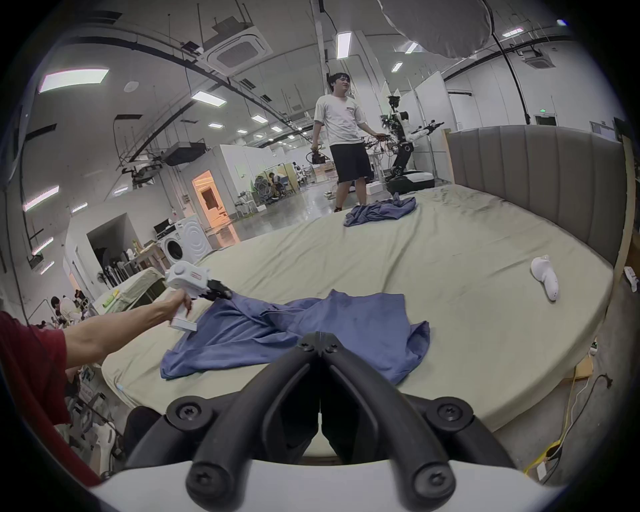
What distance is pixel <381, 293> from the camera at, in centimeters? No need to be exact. 40 cm
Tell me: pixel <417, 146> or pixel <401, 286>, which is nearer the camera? Pixel <401, 286>
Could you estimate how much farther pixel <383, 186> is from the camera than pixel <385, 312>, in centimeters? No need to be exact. 308 cm
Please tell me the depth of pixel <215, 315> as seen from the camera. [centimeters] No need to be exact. 46 cm
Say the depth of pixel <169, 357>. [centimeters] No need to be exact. 37 cm
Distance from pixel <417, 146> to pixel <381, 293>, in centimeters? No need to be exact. 411 cm
